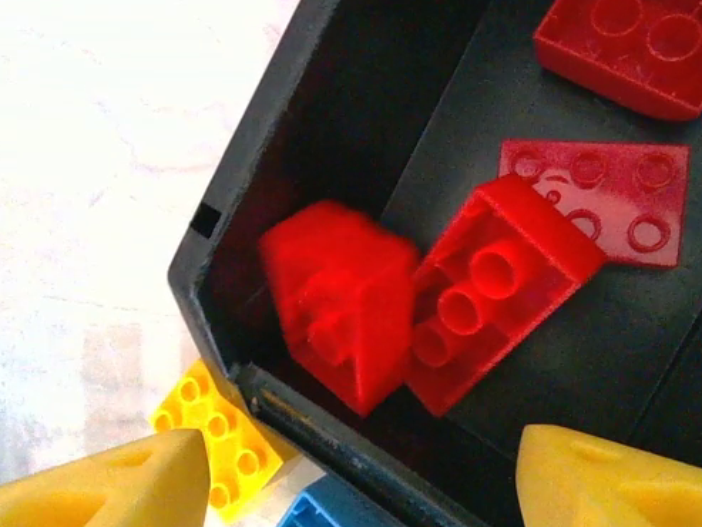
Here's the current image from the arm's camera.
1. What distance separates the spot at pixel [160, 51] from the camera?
0.238 meters
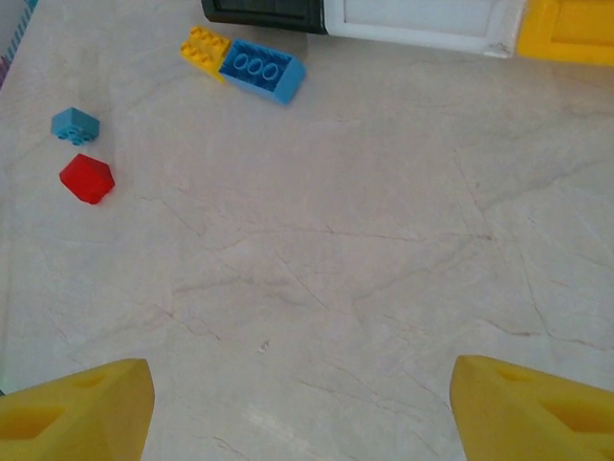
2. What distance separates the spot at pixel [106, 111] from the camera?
0.418 meters
